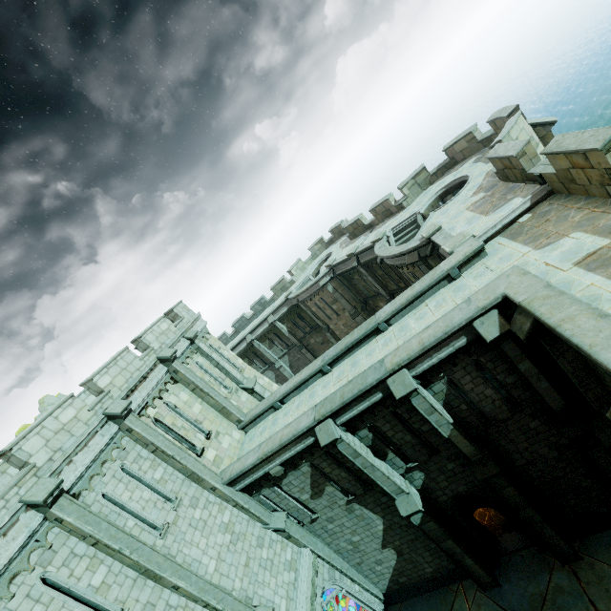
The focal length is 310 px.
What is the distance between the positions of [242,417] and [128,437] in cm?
543

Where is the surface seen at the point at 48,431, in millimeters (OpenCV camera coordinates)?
(-8132, 3998, 9656)

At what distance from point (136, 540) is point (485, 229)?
625 inches

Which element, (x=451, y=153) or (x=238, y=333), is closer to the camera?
(x=451, y=153)

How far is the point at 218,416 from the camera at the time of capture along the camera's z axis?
15.3 m

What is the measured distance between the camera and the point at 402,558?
13.6 metres

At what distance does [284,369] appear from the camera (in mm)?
35125

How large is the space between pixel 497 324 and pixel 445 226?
8.11 metres

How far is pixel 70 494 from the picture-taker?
9219 millimetres

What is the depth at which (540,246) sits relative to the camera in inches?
371

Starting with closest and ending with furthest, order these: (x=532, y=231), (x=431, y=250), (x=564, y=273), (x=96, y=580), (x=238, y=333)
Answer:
(x=564, y=273), (x=96, y=580), (x=532, y=231), (x=431, y=250), (x=238, y=333)

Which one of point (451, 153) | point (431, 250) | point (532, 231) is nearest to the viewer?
point (532, 231)

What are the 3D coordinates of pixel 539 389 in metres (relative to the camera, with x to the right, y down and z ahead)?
(7.13, 2.54, 9.30)

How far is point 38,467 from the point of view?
29.4 ft

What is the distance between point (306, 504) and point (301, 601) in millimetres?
3172

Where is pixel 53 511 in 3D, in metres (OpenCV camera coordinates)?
(-6.86, 5.61, 8.33)

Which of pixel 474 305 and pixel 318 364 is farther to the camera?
pixel 318 364

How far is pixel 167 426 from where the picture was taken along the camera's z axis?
42.7ft

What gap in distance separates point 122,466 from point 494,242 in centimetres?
1576

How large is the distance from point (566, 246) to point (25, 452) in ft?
54.7

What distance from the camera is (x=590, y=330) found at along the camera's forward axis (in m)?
5.79

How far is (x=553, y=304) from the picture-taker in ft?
22.4

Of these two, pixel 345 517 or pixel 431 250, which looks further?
pixel 431 250
